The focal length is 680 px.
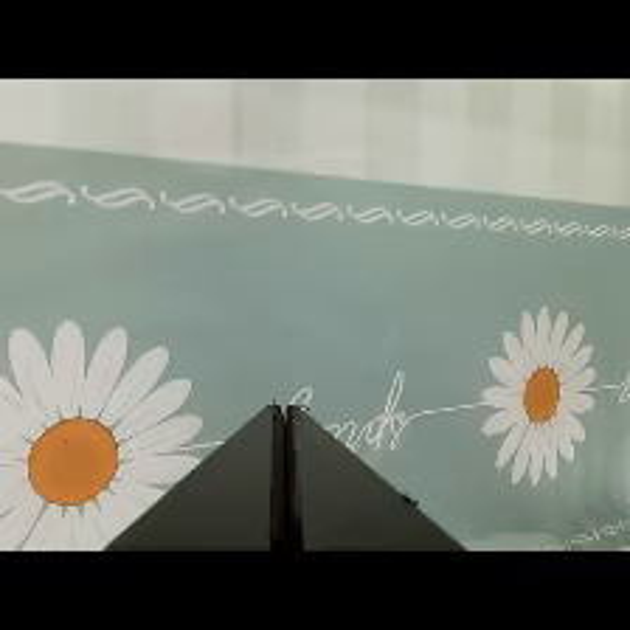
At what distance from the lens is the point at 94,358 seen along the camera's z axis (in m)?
0.29

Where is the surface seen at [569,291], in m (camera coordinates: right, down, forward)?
(0.191, -0.024, 0.468)

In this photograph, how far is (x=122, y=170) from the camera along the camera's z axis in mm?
290

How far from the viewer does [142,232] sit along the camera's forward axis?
29.7cm

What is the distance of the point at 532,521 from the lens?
1.528 feet

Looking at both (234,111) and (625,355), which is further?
(625,355)

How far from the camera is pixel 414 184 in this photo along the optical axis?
38.4cm

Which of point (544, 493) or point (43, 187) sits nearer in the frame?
point (43, 187)

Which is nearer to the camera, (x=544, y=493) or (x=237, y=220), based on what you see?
(x=237, y=220)

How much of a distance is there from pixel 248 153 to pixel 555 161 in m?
0.23

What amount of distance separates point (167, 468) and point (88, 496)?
37 mm

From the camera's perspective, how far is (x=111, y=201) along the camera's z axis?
0.29m

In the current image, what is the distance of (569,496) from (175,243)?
349mm

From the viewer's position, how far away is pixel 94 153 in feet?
0.93

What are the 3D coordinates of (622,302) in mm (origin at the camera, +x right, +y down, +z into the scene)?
(246, -18, 504)

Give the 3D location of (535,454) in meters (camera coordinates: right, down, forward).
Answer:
(0.165, 0.088, 0.461)

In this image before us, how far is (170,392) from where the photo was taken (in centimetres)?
30.9

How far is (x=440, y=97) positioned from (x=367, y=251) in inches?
4.12

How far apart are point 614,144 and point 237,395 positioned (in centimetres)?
34.3

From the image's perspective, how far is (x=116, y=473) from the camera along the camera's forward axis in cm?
29.7

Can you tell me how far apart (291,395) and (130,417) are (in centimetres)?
8.5
